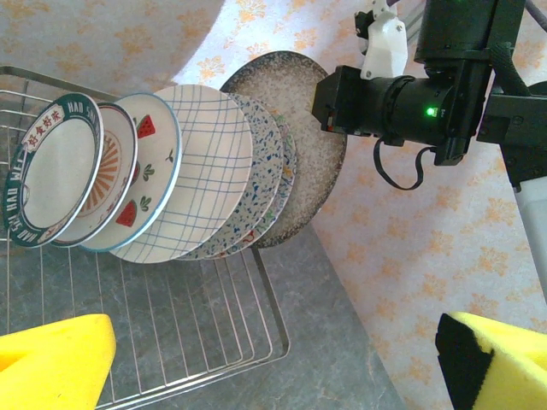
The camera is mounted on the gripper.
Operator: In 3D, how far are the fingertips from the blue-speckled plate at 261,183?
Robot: 35.0 cm.
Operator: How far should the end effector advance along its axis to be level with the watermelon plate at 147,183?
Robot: 29.8 cm.
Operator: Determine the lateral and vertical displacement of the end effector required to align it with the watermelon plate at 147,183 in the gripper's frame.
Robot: 15.0 cm left, 7.7 cm down.
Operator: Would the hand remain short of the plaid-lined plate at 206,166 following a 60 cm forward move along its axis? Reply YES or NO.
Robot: NO.
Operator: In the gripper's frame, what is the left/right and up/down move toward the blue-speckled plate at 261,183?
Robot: 1.7 cm left, 9.2 cm down.
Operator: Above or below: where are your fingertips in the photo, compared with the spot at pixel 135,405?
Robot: Above.
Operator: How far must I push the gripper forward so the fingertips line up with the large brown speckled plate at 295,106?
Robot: 39.3 cm.
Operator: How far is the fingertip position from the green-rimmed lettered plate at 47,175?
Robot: 40.6 cm.
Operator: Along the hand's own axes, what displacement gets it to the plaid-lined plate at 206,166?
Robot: 8.6 cm left, 7.0 cm down, 33.6 cm forward.
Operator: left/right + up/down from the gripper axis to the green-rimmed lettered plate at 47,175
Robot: 26.9 cm left, 6.8 cm down.
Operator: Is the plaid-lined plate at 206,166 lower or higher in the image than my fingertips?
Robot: Higher.
